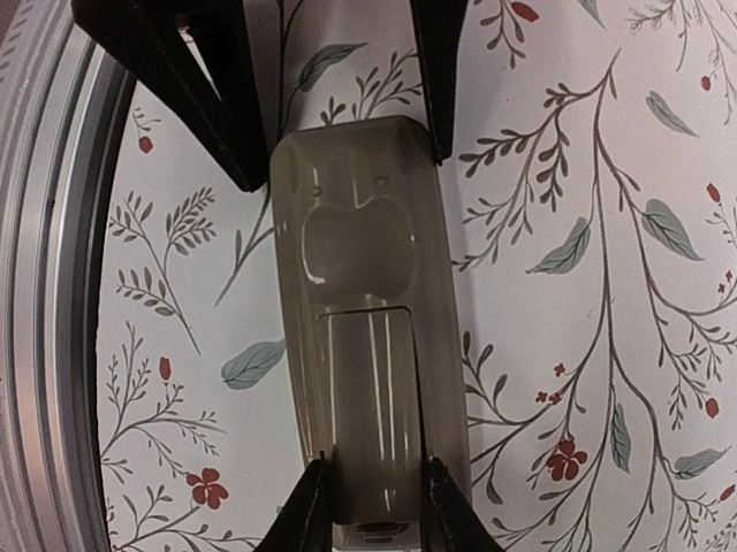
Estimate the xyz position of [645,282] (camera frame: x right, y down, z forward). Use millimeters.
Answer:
(94, 3, 111)

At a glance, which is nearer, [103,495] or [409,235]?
[409,235]

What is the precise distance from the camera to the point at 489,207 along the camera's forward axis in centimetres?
11.8

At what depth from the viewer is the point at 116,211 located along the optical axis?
13.3cm

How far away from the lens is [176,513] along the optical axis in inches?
5.03

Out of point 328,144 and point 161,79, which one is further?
point 328,144

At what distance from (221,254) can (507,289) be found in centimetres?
9.4

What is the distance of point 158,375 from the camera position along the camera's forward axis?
129 millimetres

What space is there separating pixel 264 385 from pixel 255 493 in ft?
0.143

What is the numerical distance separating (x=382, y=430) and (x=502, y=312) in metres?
0.053

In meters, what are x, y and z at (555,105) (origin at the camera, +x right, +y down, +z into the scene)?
(0.064, -0.058, 0.116)

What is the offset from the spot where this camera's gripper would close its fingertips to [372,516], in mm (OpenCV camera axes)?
(-1, 8, -9)

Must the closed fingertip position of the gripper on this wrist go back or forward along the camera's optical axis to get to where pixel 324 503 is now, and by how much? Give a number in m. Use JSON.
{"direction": "back", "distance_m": 0.017}

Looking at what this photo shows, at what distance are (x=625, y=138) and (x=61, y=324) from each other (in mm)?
241

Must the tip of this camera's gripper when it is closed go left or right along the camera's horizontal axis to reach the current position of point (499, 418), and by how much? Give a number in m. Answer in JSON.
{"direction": "right", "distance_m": 0.040}

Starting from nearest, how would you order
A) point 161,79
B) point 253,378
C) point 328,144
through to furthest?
point 161,79 → point 328,144 → point 253,378

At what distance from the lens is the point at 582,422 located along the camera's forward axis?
0.369 ft

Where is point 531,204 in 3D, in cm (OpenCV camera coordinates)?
(5.1, -2.2, 11.7)

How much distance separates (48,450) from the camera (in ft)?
0.448

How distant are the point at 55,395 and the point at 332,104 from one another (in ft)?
0.576

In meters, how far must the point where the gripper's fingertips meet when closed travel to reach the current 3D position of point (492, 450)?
0.045

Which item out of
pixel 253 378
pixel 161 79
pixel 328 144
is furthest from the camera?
pixel 253 378

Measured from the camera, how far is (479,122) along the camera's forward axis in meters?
0.119

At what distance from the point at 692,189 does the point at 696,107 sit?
37 millimetres

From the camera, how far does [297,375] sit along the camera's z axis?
0.102m

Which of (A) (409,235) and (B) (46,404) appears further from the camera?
(B) (46,404)

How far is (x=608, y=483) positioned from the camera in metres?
0.110
